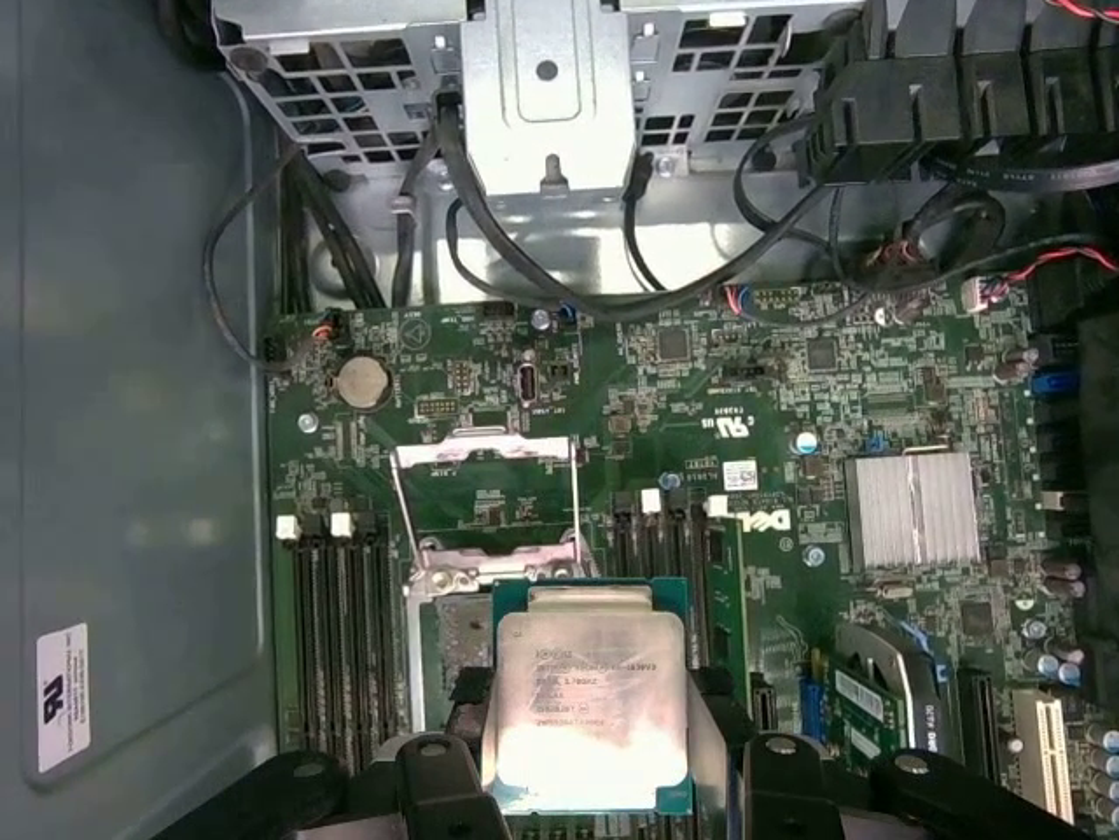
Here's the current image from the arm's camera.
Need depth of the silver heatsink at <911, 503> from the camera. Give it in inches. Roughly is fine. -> roughly 10 in
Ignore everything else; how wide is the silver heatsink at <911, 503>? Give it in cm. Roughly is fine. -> roughly 5 cm
